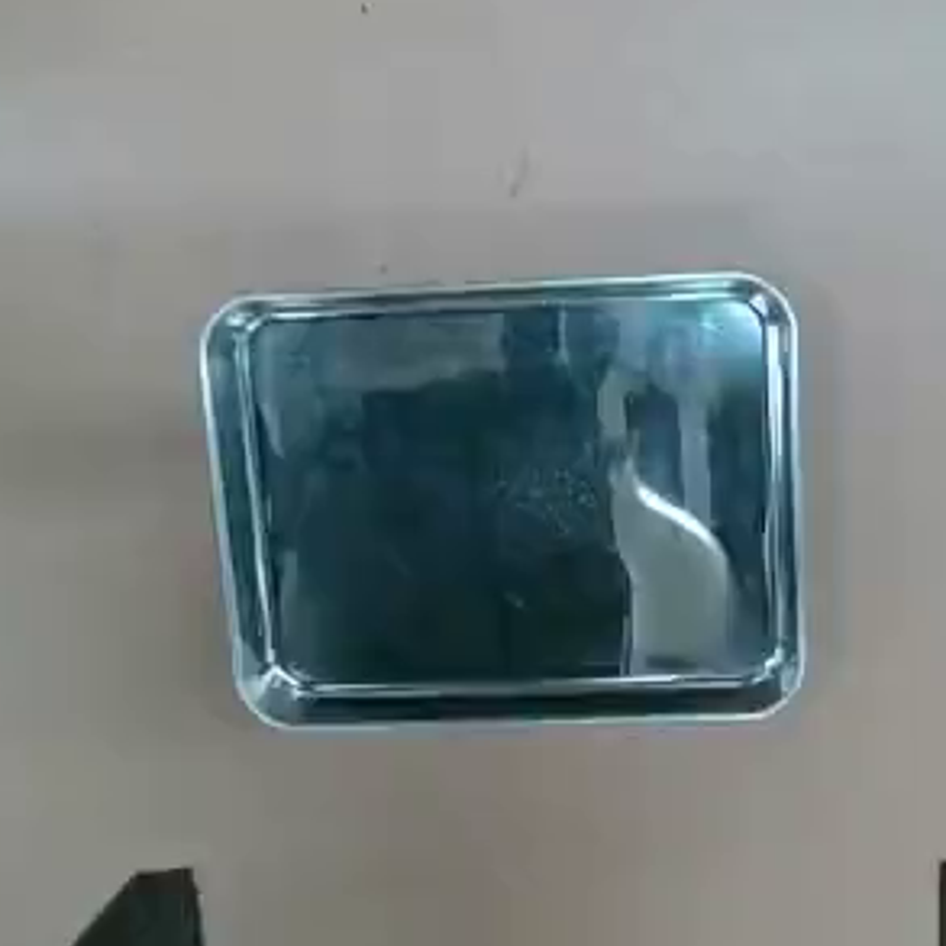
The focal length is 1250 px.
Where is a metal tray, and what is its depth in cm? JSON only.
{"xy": [505, 502], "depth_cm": 57.8}
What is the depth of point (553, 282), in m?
0.559
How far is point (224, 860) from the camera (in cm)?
62.0
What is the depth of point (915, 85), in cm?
54.2
